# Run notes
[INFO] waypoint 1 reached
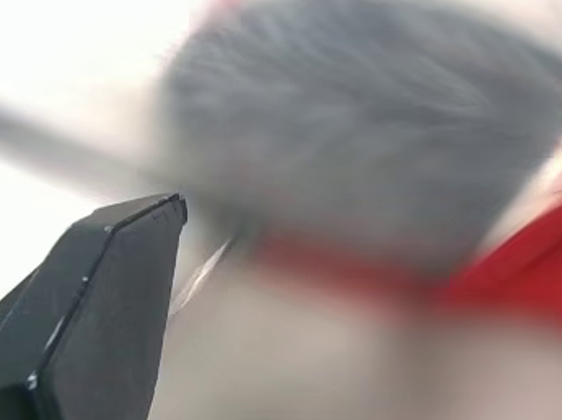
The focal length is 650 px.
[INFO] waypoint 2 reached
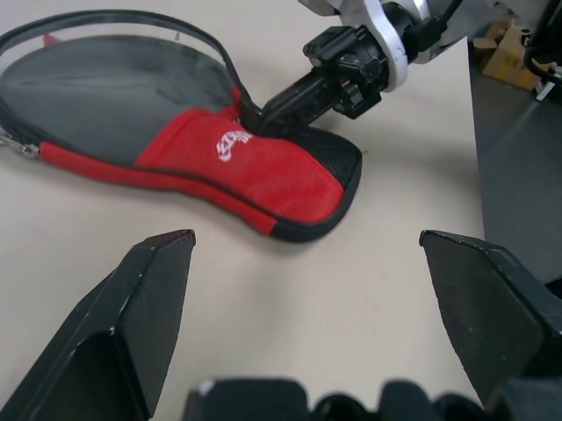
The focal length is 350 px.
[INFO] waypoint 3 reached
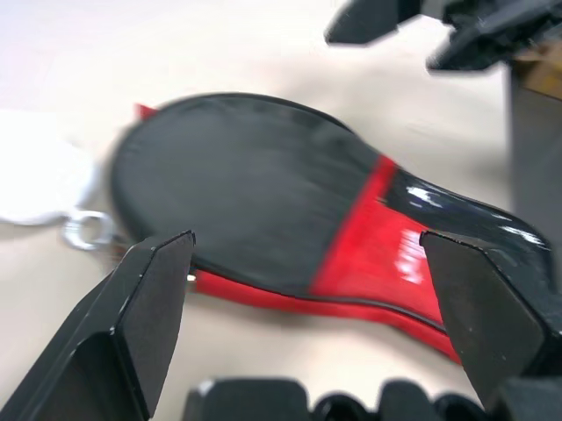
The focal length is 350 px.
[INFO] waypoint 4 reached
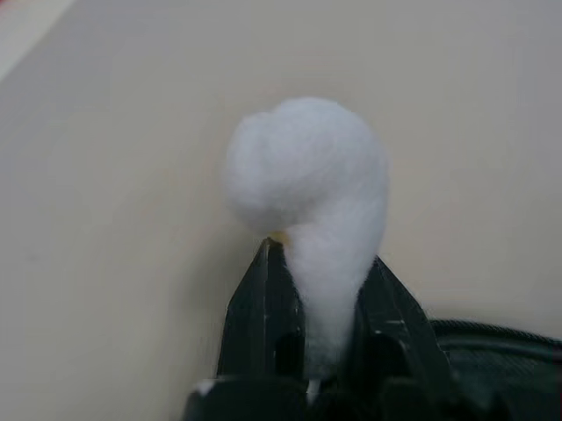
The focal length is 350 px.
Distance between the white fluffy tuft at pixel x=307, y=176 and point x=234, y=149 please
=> about 2.3 centimetres
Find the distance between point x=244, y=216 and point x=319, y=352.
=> about 3.1 centimetres
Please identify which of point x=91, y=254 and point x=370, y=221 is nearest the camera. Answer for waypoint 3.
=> point x=91, y=254
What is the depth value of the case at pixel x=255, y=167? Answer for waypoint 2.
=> about 23.1 centimetres
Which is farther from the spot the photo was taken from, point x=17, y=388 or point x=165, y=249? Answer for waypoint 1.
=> point x=165, y=249
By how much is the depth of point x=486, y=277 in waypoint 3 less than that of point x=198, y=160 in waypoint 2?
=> 15.3 centimetres
